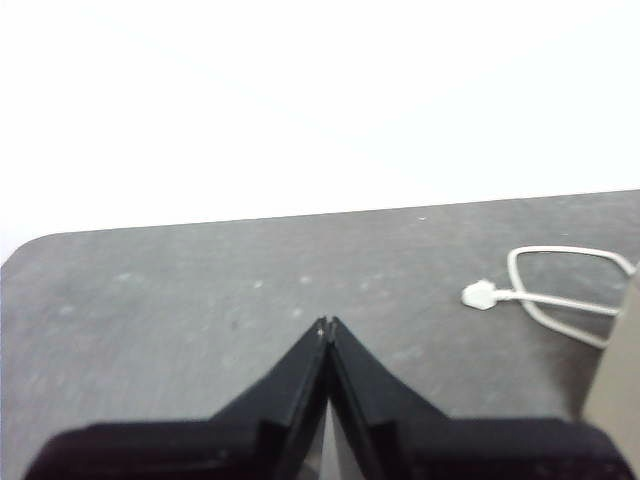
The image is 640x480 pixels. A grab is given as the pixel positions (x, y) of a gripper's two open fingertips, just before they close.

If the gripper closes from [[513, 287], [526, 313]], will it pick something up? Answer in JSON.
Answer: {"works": true}

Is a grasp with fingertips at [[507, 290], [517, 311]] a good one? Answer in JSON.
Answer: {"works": true}

